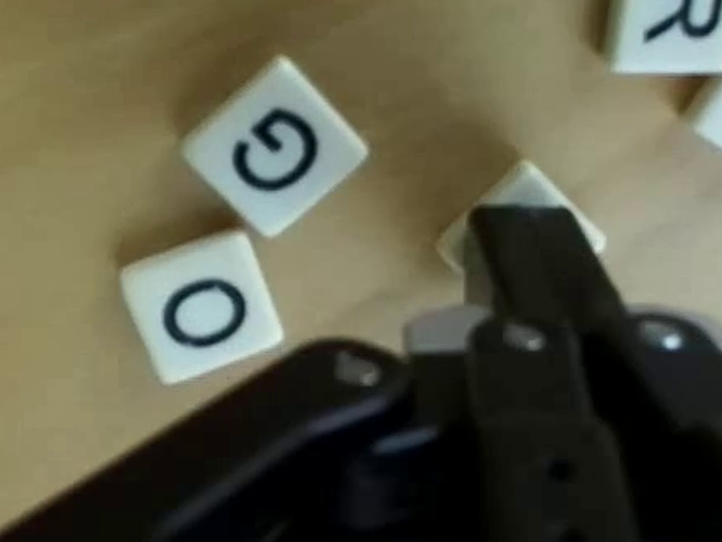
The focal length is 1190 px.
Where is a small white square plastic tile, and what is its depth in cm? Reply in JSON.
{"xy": [195, 288], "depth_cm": 16.3}
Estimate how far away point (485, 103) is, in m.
0.17
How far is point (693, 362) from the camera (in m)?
0.12
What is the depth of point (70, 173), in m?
0.16
